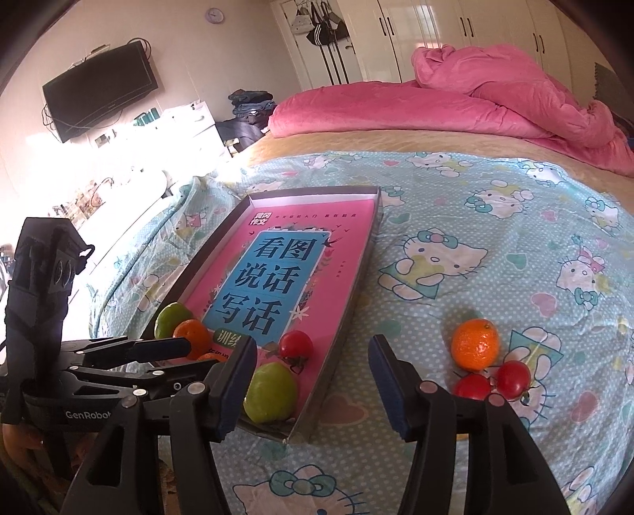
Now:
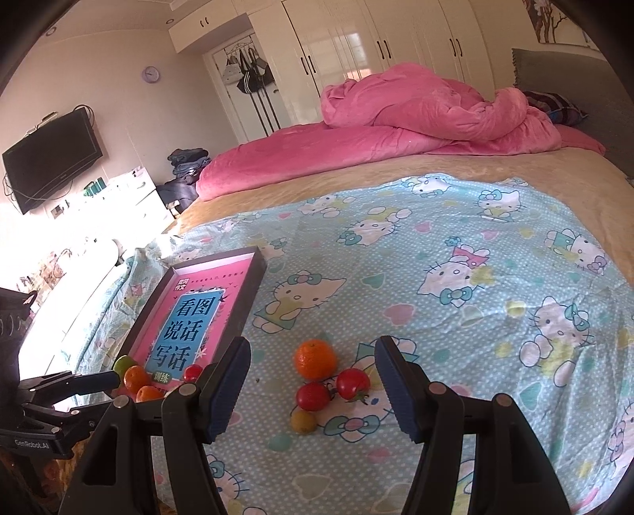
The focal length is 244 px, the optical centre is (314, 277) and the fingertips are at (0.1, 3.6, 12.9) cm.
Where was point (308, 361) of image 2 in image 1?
[485, 347]
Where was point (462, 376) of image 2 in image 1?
[593, 383]
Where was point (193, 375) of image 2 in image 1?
[298, 347]
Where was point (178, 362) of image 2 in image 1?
[260, 321]
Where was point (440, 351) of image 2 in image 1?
[578, 353]
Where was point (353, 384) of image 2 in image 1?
[519, 381]
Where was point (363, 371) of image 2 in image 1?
[526, 365]
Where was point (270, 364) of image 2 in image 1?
[410, 342]
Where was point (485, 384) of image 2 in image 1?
[606, 393]
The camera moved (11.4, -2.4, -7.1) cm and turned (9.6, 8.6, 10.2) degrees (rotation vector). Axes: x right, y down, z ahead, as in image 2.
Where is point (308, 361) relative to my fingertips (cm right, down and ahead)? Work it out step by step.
Match in image 1: (485, 347)
Lens distortion: too large to triangulate
Depth by eye ≈ 22.2 cm
Right of the camera ≈ -0.5 cm
Down from the camera ≈ 8.0 cm
From the fingertips = (right, down, depth) - fingertips = (-0.5, 8.0, 22.2) - (0.1, 3.6, 12.9) = (-0.6, 4.4, 9.3) cm
Between the fingers? no
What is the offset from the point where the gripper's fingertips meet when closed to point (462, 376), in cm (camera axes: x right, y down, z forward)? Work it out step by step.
Match in image 1: (593, 383)
Lens distortion: too large to triangulate
Depth by eye ≈ 18.0 cm
Right of the camera ≈ 13.6 cm
Down from the camera ≈ 9.1 cm
From the fingertips = (right, down, depth) - fingertips = (13.6, 9.1, 18.0) - (0.1, 3.6, 12.9) = (13.5, 5.5, 5.1) cm
Between the fingers? no
